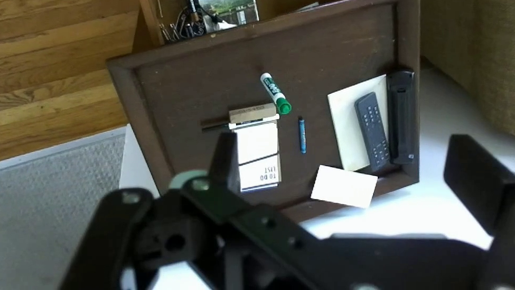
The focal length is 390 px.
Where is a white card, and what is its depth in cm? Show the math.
Location: (344, 187)
Endpoints: (340, 204), (347, 171)
Apparent span = √((347 − 340)² + (204 − 171)²) = 34 px
Real span ≈ 7.2 cm
Depth = focal length × real span ÷ apparent span = 390 × 7.2 ÷ 34 = 82.6 cm
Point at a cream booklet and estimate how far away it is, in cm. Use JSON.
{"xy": [344, 121], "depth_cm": 72.9}
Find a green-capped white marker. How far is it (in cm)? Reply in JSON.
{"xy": [275, 93], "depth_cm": 58.7}
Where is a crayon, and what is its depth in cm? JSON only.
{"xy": [301, 135], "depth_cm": 72.1}
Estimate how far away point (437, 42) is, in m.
1.069
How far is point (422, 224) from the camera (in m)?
0.771
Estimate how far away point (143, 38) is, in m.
0.673
